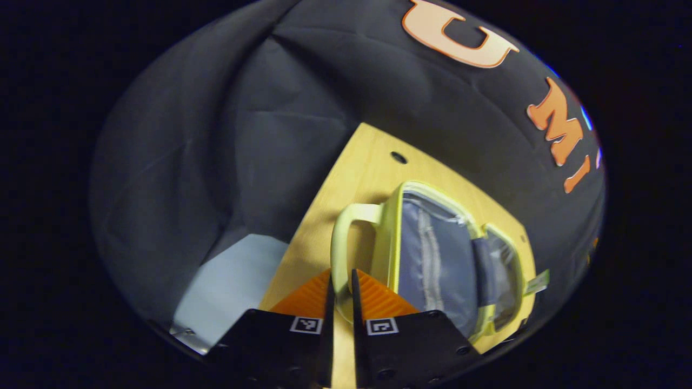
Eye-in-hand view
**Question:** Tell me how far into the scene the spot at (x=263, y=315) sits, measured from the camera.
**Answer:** I'd say 6.1 cm.

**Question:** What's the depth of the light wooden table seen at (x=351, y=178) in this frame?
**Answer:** That's 31.5 cm.

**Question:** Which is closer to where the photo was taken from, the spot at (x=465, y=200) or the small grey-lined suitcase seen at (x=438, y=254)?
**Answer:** Pretty sure it's the small grey-lined suitcase seen at (x=438, y=254).

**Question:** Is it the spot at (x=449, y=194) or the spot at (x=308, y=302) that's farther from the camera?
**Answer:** The more distant is the spot at (x=449, y=194).

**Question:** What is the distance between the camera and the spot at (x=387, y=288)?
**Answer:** Looks like 10.2 cm.

